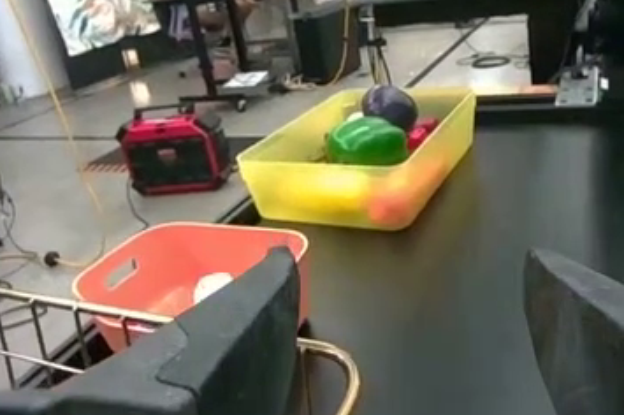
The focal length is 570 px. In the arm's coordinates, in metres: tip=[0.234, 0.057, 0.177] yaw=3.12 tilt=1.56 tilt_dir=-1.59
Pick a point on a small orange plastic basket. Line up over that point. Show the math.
Small orange plastic basket: at (183, 254)
Spot straight below the gripper: below the image
Gap right in the image ≈ -0.178 m
Gap up in the image ≈ 0.311 m
Image right, in the arm's axes = (cos(yaw), sin(yaw)) = (cos(3.12), sin(3.12)) = (-1.000, 0.022)
Image up, in the arm's axes = (-sin(yaw), cos(yaw)) = (-0.022, -1.000)
Move = gap right × image right + gap up × image up = -0.178 × (-1.000, 0.022) + 0.311 × (-0.022, -1.000) = (0.171, -0.315) m
New position = tip + move = (0.234, 0.057) + (0.171, -0.315) = (0.405, -0.258) m
Distance to move = √(0.171² + (-0.315)²) = 0.358 m
Already lined up (within 0.02 m)? 0.358 ≥ 0.02, so no
